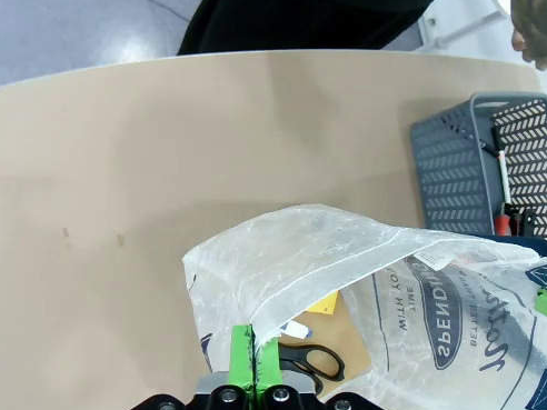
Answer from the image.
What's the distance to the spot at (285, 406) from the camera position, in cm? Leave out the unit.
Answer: 9.6
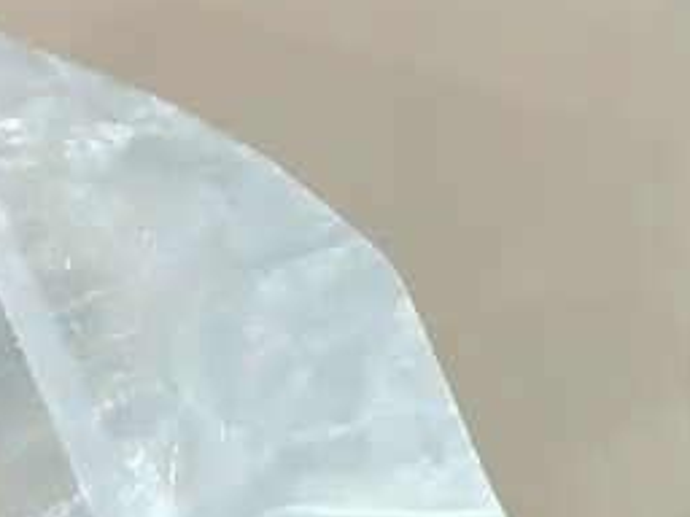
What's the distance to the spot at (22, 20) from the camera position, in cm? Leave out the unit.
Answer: 48.6
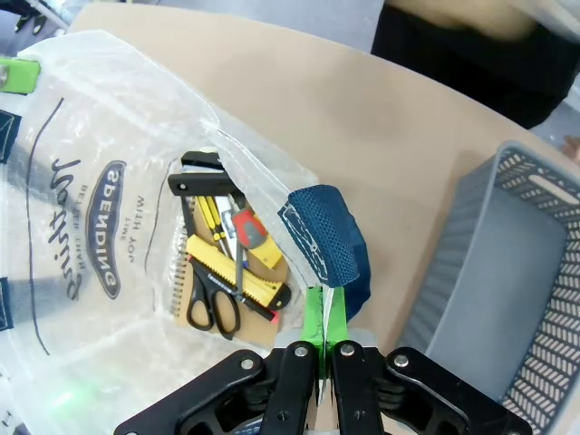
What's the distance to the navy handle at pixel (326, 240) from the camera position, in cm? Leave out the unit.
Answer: 12.1
